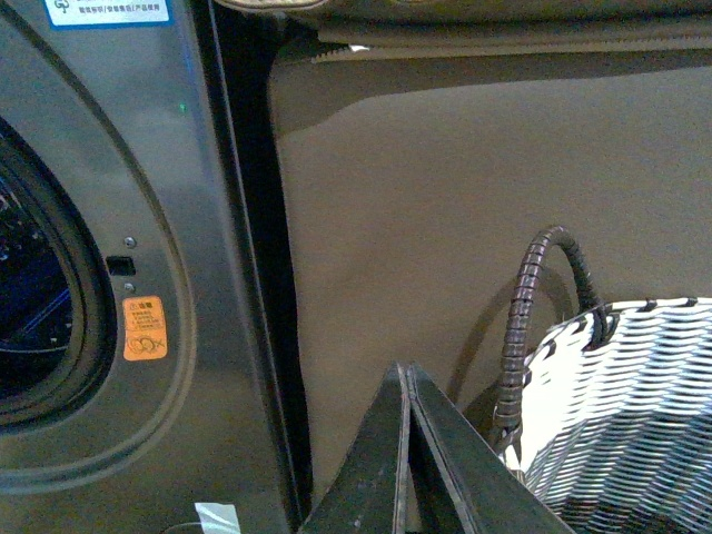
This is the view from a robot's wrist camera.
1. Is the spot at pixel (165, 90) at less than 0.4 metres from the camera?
Yes
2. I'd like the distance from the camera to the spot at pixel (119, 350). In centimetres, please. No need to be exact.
Close to 35 centimetres.
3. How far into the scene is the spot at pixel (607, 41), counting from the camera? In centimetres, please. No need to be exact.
24 centimetres from the camera.
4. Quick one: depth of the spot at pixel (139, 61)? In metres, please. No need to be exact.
It's 0.24 metres away.
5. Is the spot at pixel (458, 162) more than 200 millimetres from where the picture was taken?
Yes
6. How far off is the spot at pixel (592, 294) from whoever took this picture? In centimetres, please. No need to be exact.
28 centimetres or so.
